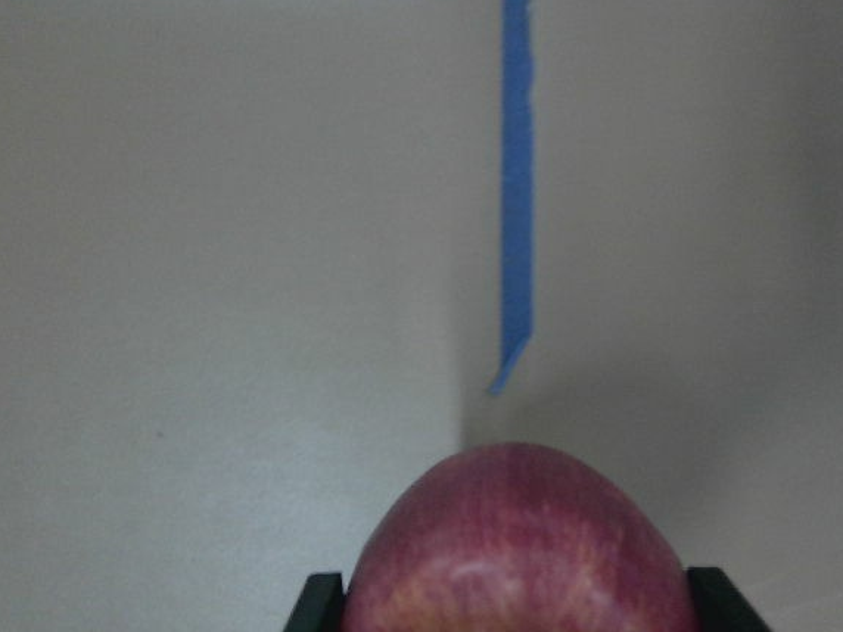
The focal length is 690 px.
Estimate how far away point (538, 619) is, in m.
0.127
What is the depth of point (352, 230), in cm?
22.9
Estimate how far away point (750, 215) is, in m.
0.220
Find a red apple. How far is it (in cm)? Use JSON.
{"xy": [515, 581], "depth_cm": 13.0}
